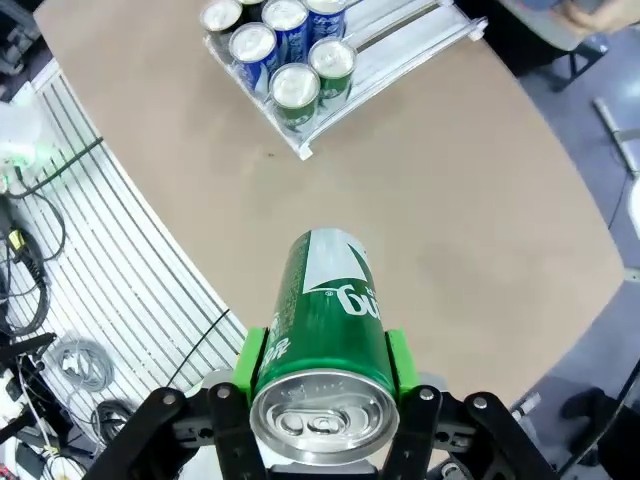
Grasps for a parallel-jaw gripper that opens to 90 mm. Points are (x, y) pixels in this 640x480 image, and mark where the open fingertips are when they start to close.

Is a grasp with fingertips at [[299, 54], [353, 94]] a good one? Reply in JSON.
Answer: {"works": true}

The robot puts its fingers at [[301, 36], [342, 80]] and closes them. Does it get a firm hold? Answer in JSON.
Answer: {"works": false, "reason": "finger_hits_object"}

